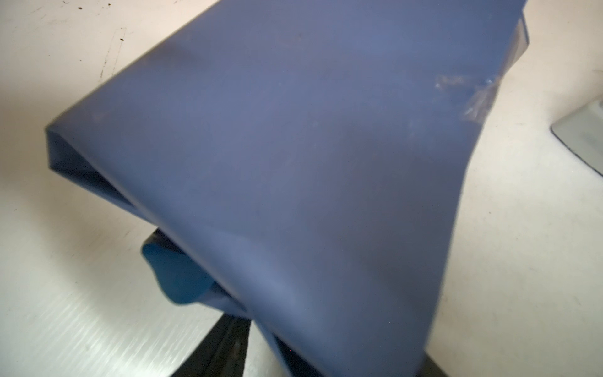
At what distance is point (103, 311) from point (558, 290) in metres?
0.245

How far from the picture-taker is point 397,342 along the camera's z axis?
0.225 ft

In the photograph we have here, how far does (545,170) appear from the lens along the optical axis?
140 mm

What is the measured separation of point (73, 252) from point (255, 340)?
124mm

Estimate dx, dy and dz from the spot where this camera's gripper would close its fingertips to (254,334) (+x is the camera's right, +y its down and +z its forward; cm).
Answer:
(-2.7, 2.2, 1.4)

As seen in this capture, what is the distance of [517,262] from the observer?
118 mm

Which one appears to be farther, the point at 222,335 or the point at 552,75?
the point at 552,75

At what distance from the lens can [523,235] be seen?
0.123 m

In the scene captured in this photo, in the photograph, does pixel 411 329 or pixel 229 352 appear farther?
pixel 411 329

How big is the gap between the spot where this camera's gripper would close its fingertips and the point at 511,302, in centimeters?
10.9

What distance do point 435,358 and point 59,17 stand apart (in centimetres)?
46.9

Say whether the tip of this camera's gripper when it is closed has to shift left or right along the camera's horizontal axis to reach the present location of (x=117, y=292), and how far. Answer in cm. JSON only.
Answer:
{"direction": "left", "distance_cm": 10.7}

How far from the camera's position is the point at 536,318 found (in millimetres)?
106

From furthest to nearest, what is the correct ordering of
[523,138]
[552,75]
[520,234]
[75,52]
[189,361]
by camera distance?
[75,52] → [552,75] → [523,138] → [520,234] → [189,361]

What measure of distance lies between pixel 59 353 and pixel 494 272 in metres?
0.232

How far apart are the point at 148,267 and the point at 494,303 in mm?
192

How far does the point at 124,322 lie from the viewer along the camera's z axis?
0.112 m

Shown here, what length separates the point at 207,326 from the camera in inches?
4.33

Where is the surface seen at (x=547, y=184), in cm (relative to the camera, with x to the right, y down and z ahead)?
(15.4, 0.1, 13.5)

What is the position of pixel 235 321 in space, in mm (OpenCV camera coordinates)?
(-28, 50, 81)

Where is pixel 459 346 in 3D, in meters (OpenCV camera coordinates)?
(0.074, 0.075, 0.103)

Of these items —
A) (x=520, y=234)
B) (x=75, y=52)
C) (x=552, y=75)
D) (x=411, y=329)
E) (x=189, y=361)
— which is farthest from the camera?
(x=75, y=52)

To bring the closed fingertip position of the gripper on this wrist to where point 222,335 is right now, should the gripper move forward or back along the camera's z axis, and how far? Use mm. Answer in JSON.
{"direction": "back", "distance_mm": 22}

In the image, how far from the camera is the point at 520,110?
161 millimetres

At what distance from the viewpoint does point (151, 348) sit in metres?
0.107

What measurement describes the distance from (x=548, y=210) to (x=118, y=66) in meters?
0.365

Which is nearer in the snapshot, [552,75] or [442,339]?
[442,339]
